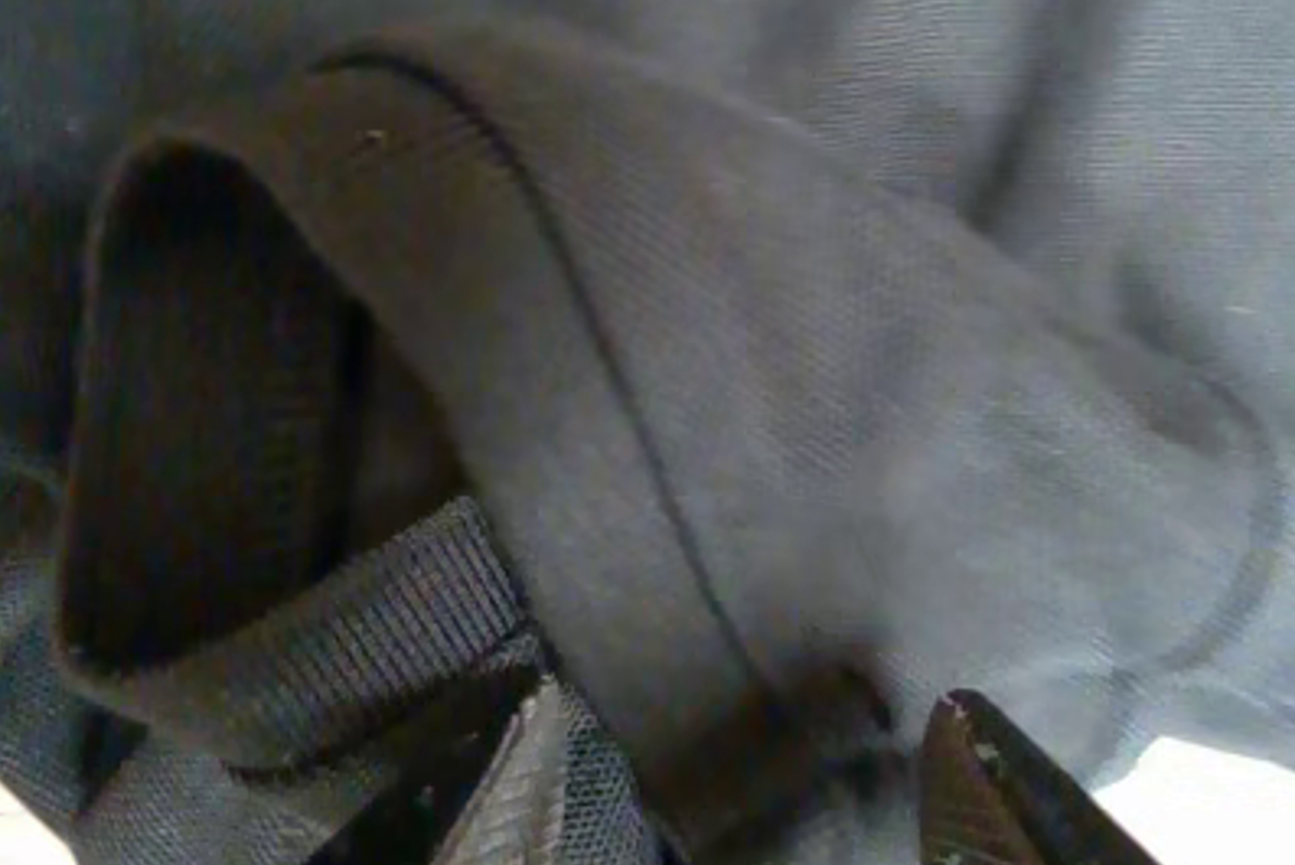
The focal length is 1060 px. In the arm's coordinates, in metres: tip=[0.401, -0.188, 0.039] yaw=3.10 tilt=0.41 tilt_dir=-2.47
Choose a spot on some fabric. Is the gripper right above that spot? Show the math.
Fabric: at (1019, 204)
Where the gripper would land: (707, 676)
Gap right in the image ≈ 0.045 m
Gap up in the image ≈ 0.045 m
Image right, in the arm's axes = (cos(yaw), sin(yaw)) = (cos(3.10), sin(3.10)) = (-0.999, 0.042)
Image up, in the arm's axes = (-sin(yaw), cos(yaw)) = (-0.042, -0.999)
Move = gap right · image right + gap up · image up = 0.045 · (-0.999, 0.042) + 0.045 · (-0.042, -0.999) = (-0.047, -0.043) m
New position = tip + move = (0.401, -0.188) + (-0.047, -0.043) = (0.354, -0.231) m
Distance to move = √((-0.047)² + (-0.043)²) = 0.064 m
Lined up (within 0.02 m)? 0.064 ≥ 0.02, so no
